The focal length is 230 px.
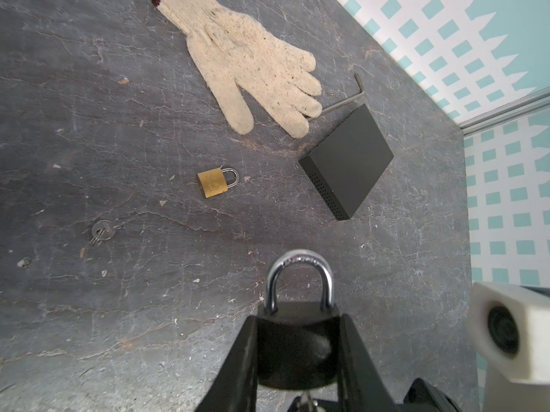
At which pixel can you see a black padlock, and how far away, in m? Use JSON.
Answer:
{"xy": [296, 342], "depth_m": 0.080}

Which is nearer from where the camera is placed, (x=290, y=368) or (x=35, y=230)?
(x=290, y=368)

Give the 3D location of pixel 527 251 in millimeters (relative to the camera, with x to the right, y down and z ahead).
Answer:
(558, 95, 463)

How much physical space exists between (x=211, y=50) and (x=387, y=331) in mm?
430

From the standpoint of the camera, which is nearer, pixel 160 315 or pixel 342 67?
pixel 160 315

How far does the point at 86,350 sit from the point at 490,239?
755 mm

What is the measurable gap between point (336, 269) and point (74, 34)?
35.6cm

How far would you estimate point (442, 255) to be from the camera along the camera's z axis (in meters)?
0.454

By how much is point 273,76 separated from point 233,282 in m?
0.245

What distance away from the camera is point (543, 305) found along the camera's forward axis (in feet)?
0.266

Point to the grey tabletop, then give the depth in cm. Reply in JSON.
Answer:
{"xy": [67, 321], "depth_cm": 18.6}

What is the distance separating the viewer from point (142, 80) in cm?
23.3

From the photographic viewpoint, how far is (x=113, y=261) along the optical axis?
0.667ft

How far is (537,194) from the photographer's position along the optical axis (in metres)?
0.472

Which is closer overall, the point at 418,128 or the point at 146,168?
the point at 146,168

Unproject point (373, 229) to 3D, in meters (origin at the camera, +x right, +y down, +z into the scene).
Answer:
(0.161, 0.036, 0.362)

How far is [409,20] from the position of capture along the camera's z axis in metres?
0.441

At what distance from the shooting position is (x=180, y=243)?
0.229 meters

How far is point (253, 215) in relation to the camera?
0.267 m
